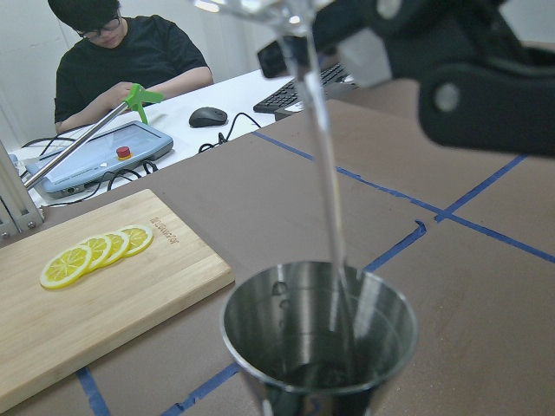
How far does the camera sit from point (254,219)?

Depth: 20.1 inches.

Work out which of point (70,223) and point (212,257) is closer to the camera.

Point (212,257), I think.

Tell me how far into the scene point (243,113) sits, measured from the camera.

Around 43.6 inches.

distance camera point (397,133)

Estimated at 26.3 inches.

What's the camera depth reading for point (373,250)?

Estimated at 17.1 inches.

